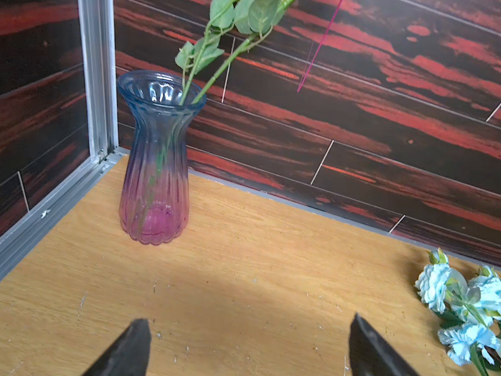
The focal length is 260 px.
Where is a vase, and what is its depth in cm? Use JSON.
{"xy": [153, 209], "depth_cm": 37.6}
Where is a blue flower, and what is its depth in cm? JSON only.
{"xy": [470, 335], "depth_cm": 37.6}
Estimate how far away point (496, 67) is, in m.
0.398
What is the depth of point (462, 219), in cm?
55.9
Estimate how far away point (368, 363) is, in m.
0.079
